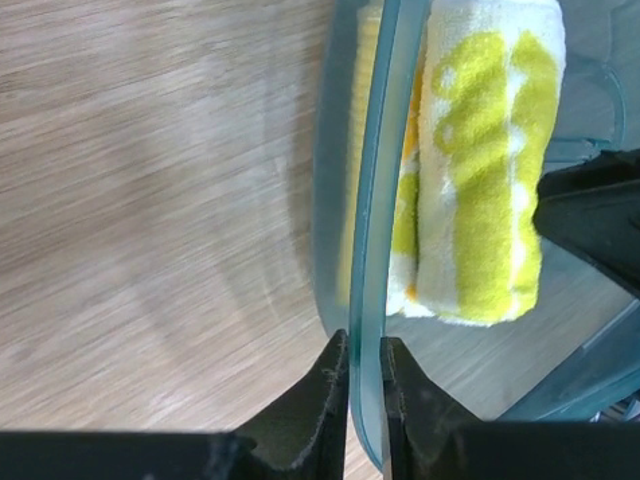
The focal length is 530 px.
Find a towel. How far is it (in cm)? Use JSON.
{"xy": [495, 36], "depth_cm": 17.9}
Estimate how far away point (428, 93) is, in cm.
18.5
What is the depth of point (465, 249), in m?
0.194
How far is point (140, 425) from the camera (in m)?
0.203
